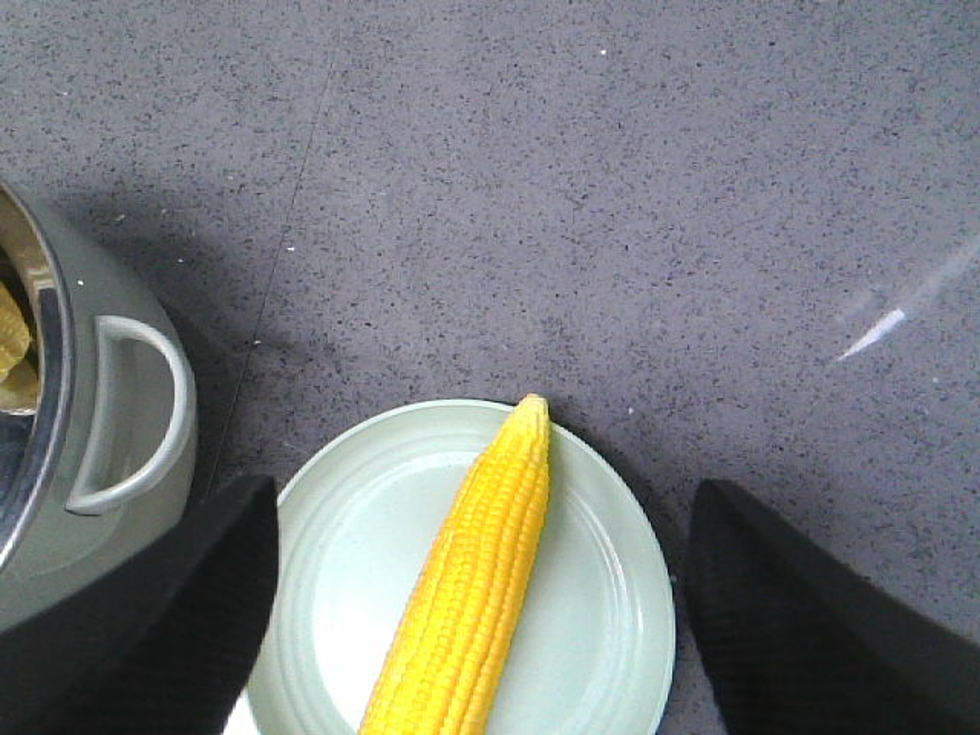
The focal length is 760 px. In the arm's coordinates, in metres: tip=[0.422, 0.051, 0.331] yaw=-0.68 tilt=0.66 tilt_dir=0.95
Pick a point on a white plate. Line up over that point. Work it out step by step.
White plate: at (590, 665)
Where the gripper would land: (497, 553)
Error right in the image ≈ 0.043 m
Error up in the image ≈ -0.049 m
Image right, in the arm's axes = (cos(yaw), sin(yaw)) = (cos(-0.68), sin(-0.68)) = (0.778, -0.629)
Image up, in the arm's axes = (-sin(yaw), cos(yaw)) = (0.629, 0.778)
Move = error right × image right + error up × image up = 0.043 × (0.778, -0.629) + (-0.049) × (0.629, 0.778) = (0.003, -0.065) m
Target = tip + move = (0.422, 0.051) + (0.003, -0.065) = (0.425, -0.014) m
Distance to move = √(0.003² + (-0.065)²) = 0.065 m
Lined up to begin with (within 0.02 m)? 0.065 ≥ 0.02, so no
